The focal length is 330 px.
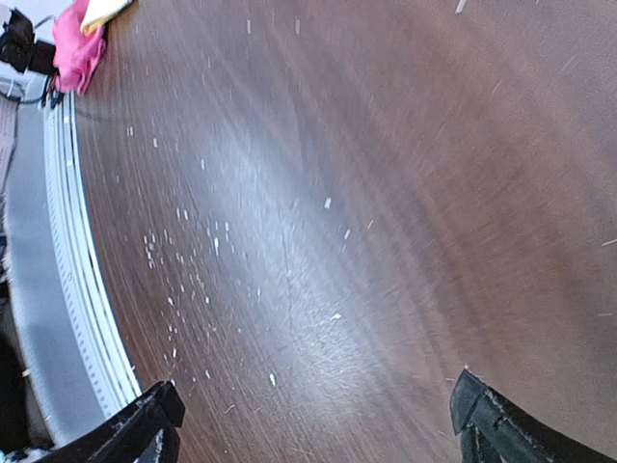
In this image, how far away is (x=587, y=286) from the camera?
0.413 feet

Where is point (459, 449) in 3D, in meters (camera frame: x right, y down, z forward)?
(0.088, 0.131, 0.152)

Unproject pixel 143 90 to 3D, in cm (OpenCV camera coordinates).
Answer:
(-17.5, -14.3, 28.4)

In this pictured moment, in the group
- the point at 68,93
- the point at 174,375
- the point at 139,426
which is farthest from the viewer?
the point at 68,93

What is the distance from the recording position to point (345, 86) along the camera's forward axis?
0.615 ft

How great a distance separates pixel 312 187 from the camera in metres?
0.197

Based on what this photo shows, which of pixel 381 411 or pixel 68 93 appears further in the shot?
pixel 68 93

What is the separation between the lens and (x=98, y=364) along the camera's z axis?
1.051 ft

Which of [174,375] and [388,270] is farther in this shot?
[174,375]

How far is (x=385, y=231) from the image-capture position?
0.177 m

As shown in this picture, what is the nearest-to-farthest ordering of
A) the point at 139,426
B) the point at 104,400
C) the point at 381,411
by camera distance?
the point at 139,426 → the point at 381,411 → the point at 104,400

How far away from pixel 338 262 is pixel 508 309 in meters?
0.099

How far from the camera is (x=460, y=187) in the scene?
6.25 inches

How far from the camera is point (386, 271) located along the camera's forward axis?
176 mm

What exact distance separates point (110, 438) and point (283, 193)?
0.554 ft

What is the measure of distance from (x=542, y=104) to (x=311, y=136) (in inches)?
5.43

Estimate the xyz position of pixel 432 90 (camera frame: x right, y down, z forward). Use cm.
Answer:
(6.7, -7.8, 16.4)

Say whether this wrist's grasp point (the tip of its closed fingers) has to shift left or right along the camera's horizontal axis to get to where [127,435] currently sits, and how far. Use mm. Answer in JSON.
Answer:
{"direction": "left", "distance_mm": 49}

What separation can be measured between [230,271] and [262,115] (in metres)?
0.111

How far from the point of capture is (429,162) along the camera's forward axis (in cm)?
16.6

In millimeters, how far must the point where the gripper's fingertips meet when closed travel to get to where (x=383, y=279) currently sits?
96

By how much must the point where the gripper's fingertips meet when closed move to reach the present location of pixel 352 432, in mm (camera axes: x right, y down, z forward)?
(24, 76, 90)

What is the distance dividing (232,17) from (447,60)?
18.2cm

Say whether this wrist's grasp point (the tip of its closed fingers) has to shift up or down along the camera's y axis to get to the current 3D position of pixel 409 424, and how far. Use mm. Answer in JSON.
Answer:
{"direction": "down", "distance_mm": 63}

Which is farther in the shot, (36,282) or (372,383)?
(36,282)

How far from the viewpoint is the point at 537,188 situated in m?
0.140

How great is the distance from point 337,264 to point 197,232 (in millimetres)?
116
